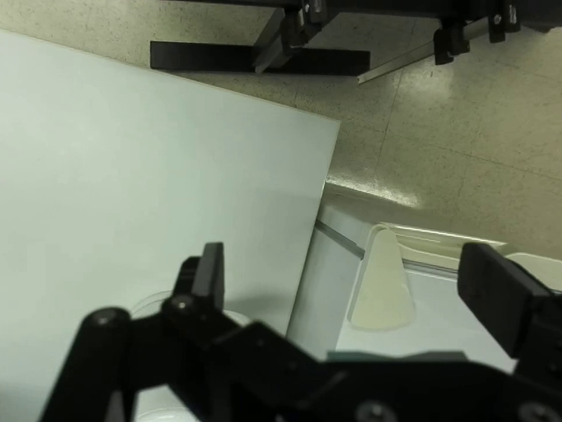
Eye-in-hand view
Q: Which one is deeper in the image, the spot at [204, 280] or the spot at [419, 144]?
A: The spot at [419, 144]
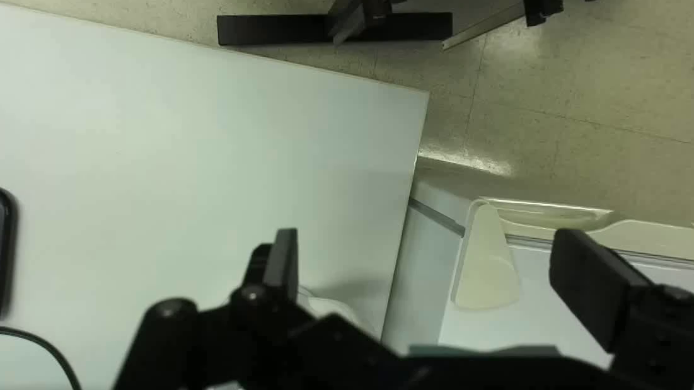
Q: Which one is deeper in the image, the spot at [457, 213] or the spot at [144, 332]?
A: The spot at [457, 213]
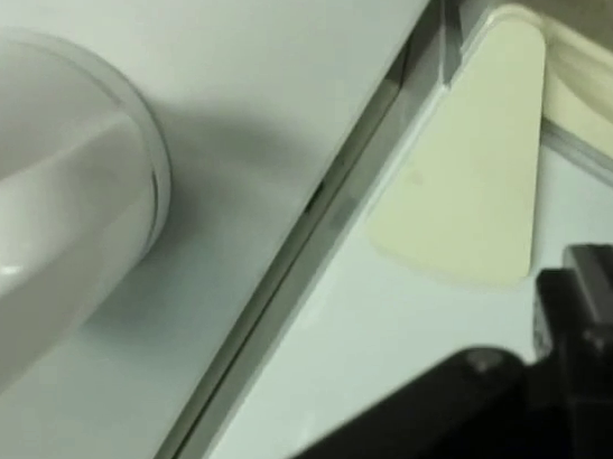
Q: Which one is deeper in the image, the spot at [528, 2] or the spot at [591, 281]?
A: The spot at [528, 2]
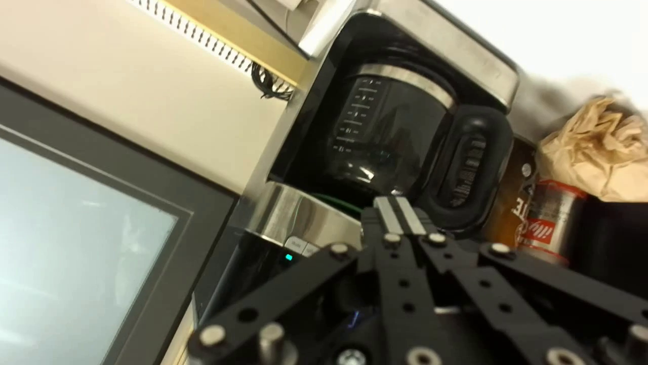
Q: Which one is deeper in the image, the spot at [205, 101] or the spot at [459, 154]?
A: The spot at [205, 101]
